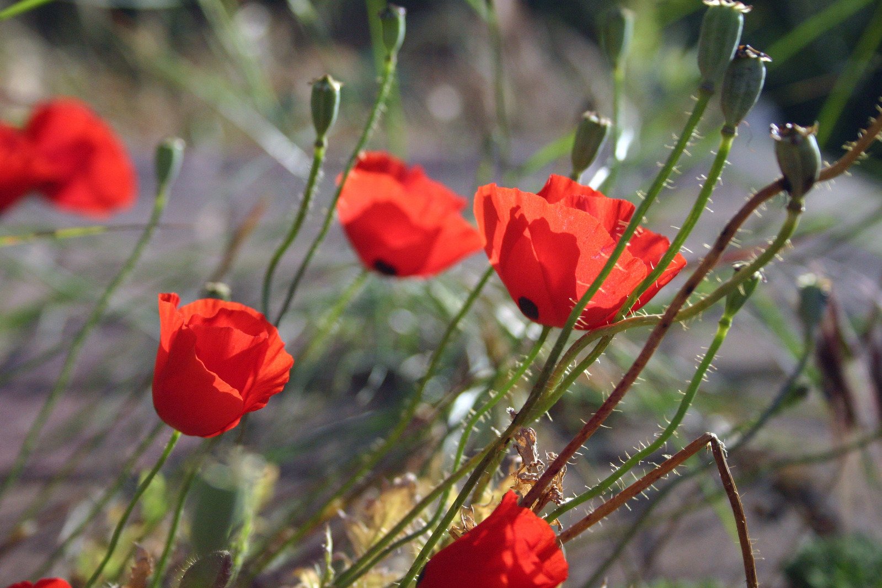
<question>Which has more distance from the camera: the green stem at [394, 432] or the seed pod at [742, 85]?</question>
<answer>The green stem.</answer>
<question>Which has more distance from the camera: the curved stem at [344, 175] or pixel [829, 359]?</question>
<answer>Pixel [829, 359].</answer>
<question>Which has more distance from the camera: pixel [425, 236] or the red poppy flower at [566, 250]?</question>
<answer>Pixel [425, 236].</answer>
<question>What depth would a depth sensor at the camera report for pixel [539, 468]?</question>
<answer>11.1 inches.</answer>
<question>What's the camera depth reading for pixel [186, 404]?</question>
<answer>11.4 inches.</answer>
